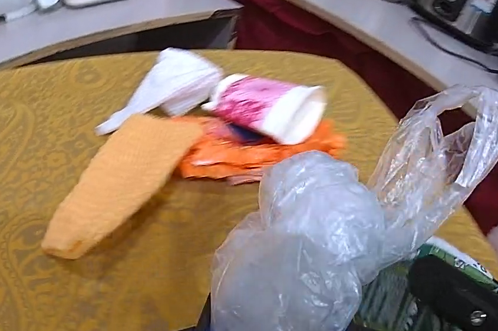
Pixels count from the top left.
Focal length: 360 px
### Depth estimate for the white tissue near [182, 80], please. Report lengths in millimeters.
about 295mm

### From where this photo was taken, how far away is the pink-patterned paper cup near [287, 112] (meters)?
about 0.282m

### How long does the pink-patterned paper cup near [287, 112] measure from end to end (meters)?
about 0.099m

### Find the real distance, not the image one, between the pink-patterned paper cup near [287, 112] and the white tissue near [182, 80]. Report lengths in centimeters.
about 9.7cm

